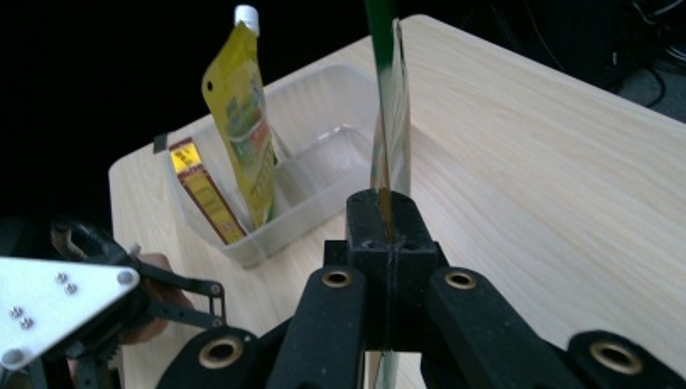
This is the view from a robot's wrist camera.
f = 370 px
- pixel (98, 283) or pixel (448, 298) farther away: pixel (98, 283)
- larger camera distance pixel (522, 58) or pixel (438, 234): pixel (522, 58)
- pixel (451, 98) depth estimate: 494 mm
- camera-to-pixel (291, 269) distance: 372 mm
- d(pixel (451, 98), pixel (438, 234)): 221 mm
